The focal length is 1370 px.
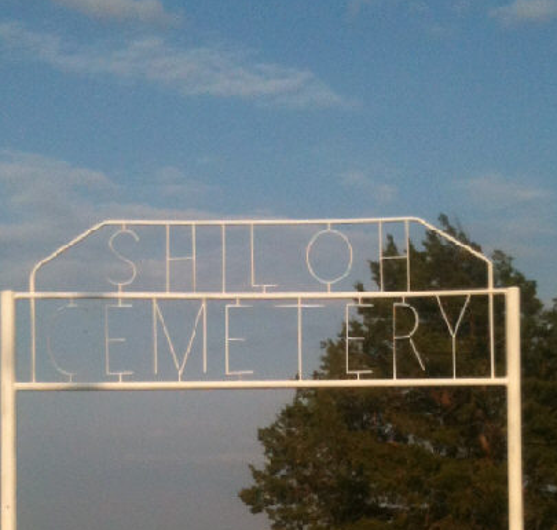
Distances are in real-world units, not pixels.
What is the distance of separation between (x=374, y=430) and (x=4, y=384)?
18097mm

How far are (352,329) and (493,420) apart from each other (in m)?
4.10

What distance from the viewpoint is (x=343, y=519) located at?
28019 mm

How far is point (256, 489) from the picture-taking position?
95.4 ft

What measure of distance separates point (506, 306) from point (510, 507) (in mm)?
1591

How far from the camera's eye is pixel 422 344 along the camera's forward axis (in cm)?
2653

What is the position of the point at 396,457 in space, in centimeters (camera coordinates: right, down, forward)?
(236, 384, 2702)

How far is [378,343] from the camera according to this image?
26779 mm

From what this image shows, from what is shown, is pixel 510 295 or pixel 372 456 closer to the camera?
pixel 510 295

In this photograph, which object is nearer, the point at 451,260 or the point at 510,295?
the point at 510,295

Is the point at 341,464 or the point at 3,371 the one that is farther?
the point at 341,464

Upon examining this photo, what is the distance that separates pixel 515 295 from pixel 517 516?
1.74 metres

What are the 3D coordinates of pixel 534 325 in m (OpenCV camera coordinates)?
(5.31, 1.26, 28.28)

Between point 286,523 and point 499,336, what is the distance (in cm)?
616

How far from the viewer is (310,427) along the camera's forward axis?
28382 mm

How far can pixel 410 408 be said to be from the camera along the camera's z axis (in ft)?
92.2

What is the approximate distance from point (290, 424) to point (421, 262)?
472cm

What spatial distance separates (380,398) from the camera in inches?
1104

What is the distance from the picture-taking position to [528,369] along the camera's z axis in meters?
28.1

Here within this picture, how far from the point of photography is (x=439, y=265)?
27958 millimetres

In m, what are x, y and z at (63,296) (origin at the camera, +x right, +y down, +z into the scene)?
(-1.71, 0.25, 10.88)
